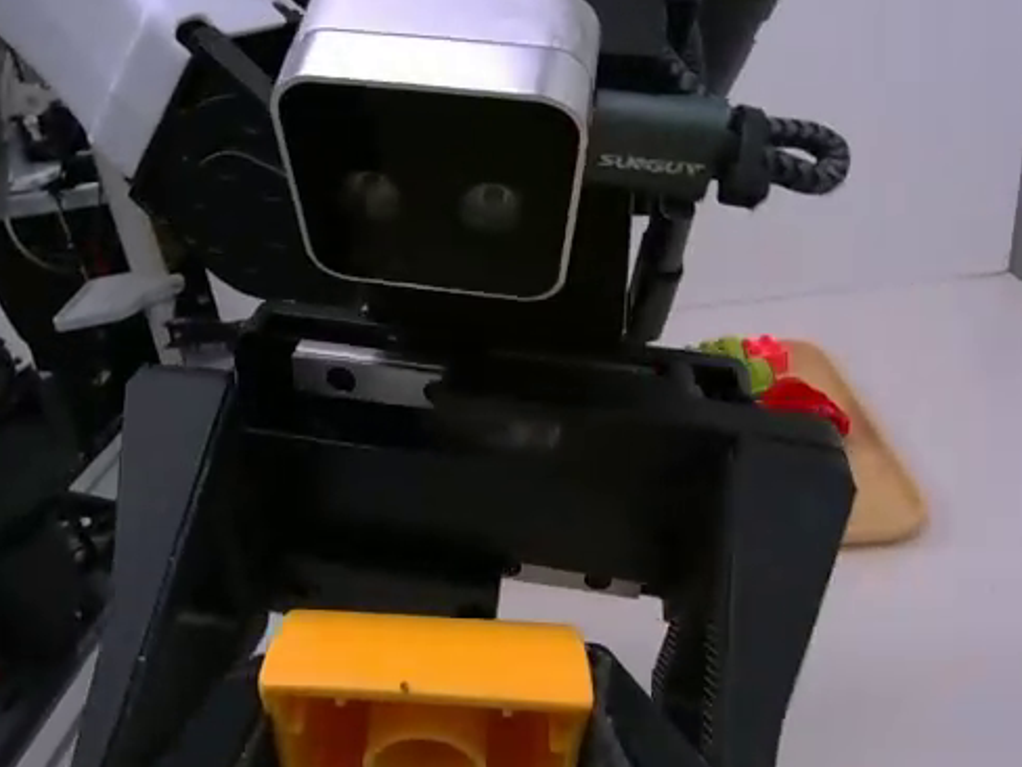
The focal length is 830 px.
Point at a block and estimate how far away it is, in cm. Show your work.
Location: (428, 663)
Edge pixels: (277, 748), (581, 748)
Apparent size = 581 - 277 = 304 px
True size ≈ 3.0 cm
Depth = focal length · true size / apparent size = 830 · 3.0 / 304 = 8.2 cm
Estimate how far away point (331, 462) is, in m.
0.16
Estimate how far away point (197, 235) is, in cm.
24.5
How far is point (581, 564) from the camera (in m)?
0.17
